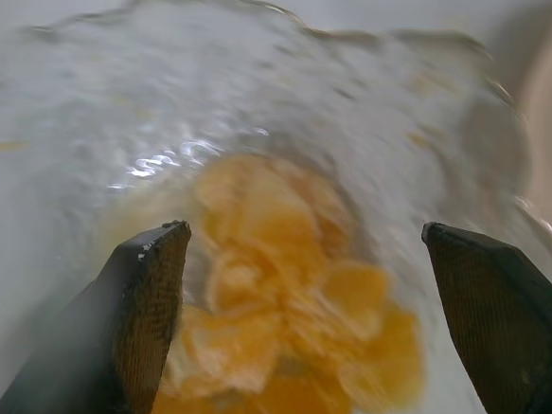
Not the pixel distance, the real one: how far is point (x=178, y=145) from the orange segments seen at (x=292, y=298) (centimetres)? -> 7.9
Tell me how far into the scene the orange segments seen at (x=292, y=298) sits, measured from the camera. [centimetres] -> 12.7
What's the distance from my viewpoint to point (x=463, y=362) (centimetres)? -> 8.5
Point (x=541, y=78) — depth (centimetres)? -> 13.4
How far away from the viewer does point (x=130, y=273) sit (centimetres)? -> 6.6
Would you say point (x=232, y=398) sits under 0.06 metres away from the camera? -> no
